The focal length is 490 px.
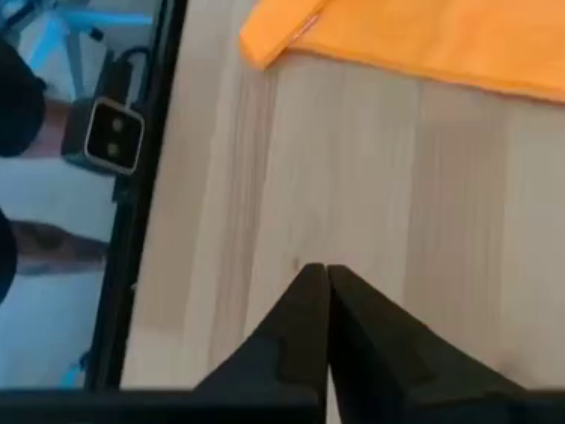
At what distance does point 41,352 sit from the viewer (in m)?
1.519

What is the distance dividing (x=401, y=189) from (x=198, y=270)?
0.468ft

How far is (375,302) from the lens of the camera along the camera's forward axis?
0.279ft

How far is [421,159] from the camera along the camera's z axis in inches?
10.56

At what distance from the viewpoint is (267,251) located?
30.2 centimetres

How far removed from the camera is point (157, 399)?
1.37 inches

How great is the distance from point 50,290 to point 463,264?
1.580 meters

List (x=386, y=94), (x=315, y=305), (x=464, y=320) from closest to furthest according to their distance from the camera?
(x=315, y=305), (x=464, y=320), (x=386, y=94)

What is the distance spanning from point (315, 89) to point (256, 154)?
0.184 ft

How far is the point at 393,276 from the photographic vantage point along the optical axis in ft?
0.860

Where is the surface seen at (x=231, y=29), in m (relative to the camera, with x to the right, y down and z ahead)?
(-0.037, -0.133, 0.356)

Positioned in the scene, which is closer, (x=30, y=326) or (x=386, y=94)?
(x=386, y=94)

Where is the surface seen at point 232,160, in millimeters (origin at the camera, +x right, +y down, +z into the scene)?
(-33, -35, 329)

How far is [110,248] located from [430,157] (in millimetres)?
235

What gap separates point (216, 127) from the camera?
343mm

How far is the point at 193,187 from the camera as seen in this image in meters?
0.341

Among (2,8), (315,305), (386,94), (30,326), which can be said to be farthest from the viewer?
(30,326)

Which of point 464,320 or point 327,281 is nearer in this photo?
point 327,281

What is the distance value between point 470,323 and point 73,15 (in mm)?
1669

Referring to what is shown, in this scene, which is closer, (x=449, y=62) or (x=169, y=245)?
(x=449, y=62)

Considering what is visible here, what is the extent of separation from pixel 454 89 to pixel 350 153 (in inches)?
2.64

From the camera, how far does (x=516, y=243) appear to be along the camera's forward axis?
9.34 inches

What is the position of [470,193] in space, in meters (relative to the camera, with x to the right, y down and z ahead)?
(0.098, -0.009, 0.252)
